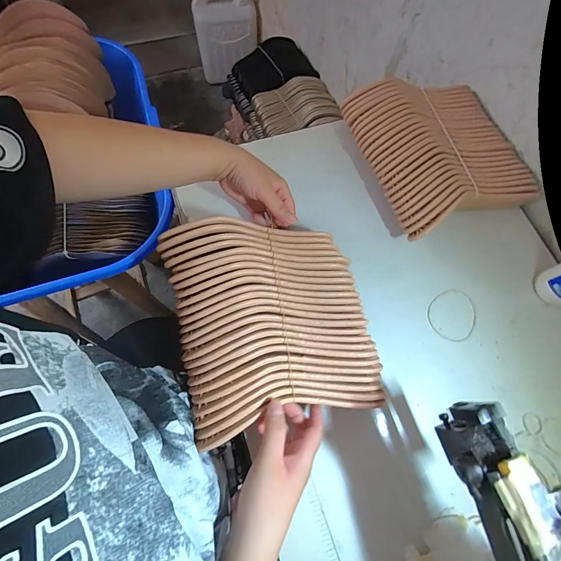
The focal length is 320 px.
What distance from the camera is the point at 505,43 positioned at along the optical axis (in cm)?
45.8

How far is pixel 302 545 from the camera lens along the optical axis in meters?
0.366

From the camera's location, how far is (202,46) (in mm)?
1434

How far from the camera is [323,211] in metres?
0.509

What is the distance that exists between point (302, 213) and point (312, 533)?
1.368 ft

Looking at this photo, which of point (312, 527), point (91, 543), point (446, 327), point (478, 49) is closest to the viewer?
point (91, 543)

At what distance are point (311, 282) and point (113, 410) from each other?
259mm

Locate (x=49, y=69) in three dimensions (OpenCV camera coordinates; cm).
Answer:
(-36.7, -33.6, 51.5)

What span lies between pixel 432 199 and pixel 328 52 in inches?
28.33

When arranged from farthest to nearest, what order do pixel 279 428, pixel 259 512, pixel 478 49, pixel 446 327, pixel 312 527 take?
pixel 478 49 > pixel 446 327 > pixel 312 527 > pixel 279 428 > pixel 259 512

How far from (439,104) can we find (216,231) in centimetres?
40.5

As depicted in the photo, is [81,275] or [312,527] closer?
[312,527]

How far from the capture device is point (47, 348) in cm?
22.0

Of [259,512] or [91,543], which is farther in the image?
[259,512]

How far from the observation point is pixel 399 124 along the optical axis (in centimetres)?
46.7

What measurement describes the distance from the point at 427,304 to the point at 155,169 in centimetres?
40.0

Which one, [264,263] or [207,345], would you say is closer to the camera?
[207,345]

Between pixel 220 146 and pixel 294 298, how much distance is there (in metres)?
0.206

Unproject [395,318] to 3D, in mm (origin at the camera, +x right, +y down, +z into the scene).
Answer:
(163, 54, 458)

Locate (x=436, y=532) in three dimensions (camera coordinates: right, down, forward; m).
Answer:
(0.177, 0.285, 0.365)

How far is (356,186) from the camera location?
1.745ft

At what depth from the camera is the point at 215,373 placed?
0.361m

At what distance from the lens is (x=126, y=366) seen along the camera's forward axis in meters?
0.316
